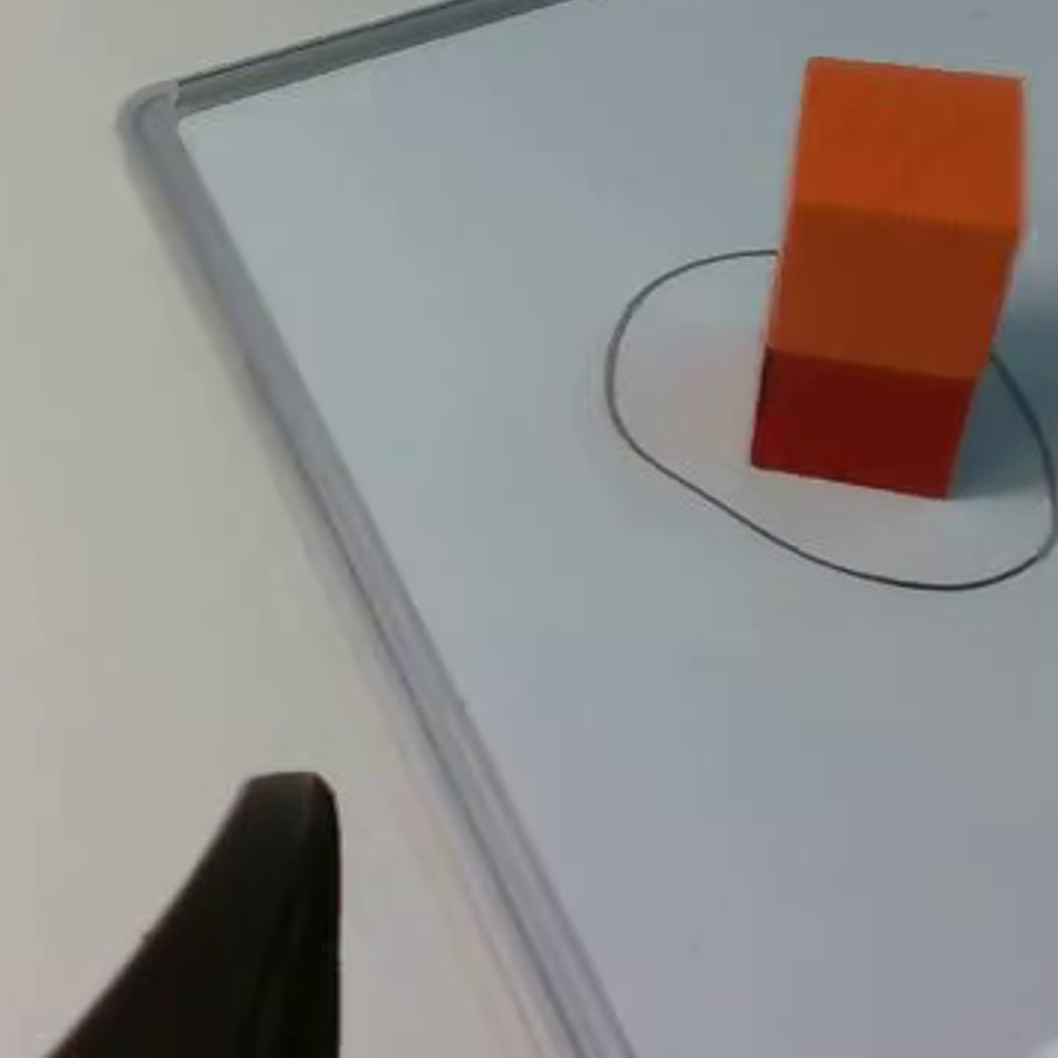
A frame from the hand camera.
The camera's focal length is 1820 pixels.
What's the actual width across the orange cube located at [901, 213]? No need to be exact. 50 mm
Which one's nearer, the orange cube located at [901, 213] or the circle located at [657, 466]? the orange cube
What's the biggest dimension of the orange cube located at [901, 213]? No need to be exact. 108 mm
